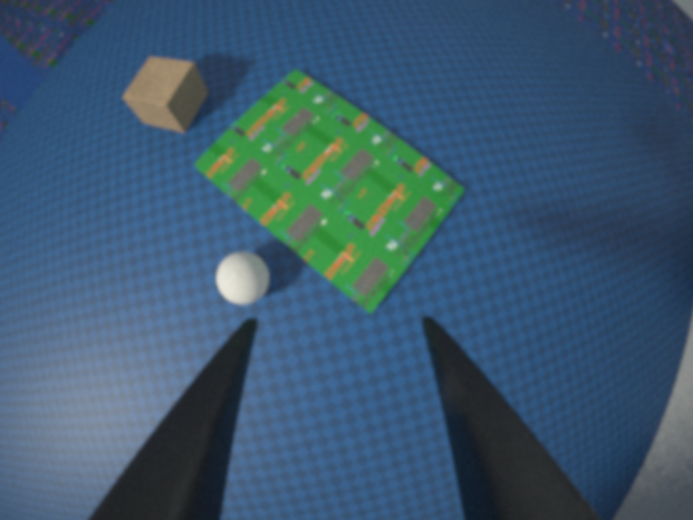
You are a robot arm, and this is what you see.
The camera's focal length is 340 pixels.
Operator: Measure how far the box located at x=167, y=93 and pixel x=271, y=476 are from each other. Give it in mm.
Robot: 392
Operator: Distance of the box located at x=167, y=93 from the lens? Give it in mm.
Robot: 283
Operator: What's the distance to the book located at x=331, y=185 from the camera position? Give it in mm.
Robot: 324
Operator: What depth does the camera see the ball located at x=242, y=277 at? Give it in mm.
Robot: 269
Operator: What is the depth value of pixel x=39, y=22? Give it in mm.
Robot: 1154
